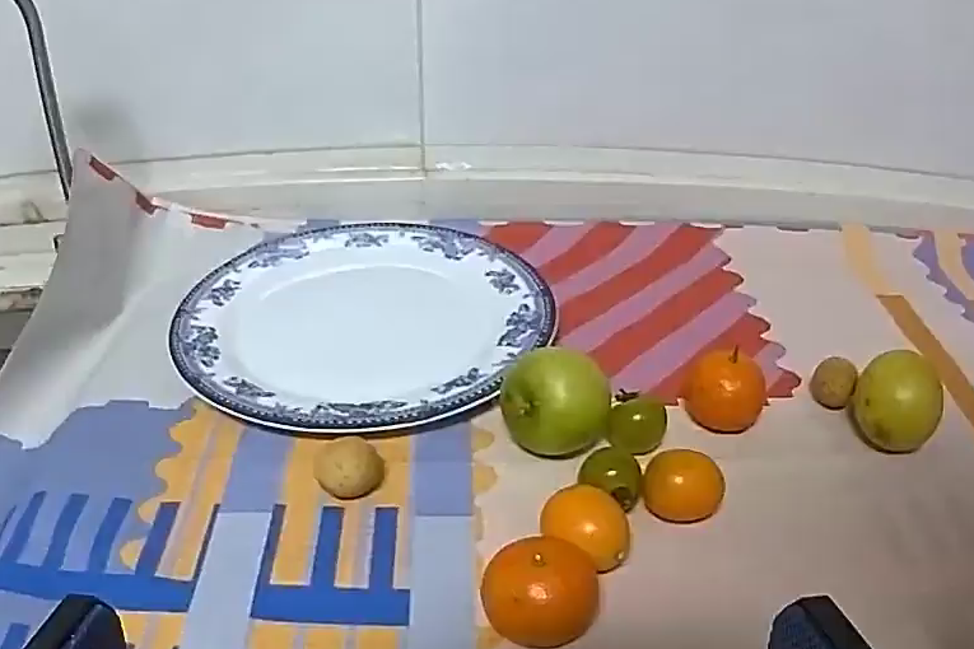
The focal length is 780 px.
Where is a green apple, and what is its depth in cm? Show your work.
Position in the image: (555, 402)
Edges: (499, 402), (613, 402)
Apparent size = 613 − 499 = 114 px
Real size ≈ 5.0 cm
Depth = focal length × real size / apparent size = 780 × 5.0 / 114 = 34.2 cm
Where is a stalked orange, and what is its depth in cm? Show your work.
Position in the image: (725, 388)
Edges: (703, 428), (746, 355)
Apparent size = √((746 − 703)² + (428 − 355)²) = 85 px
Real size ≈ 4.1 cm
Depth = focal length × real size / apparent size = 780 × 4.1 / 85 = 37.6 cm
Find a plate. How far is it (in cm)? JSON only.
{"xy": [359, 330], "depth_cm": 44.5}
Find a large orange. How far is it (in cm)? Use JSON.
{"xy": [541, 592], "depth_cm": 26.2}
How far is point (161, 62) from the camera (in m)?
0.484
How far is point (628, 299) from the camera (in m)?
0.470
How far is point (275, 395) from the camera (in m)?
0.386
